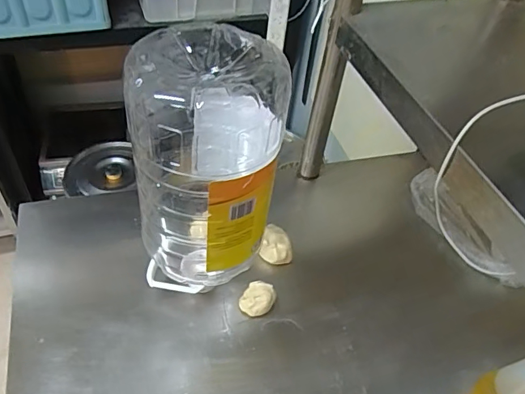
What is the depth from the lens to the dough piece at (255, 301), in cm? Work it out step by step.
Edge pixels: (238, 299), (276, 299)
Physical span across the view ≈ 5.3 cm
Apparent span = 276 − 238 = 38 px
Focal length ≈ 450 px
Depth = focal length × physical span / apparent span = 450 × 5.3 / 38 = 62.8 cm
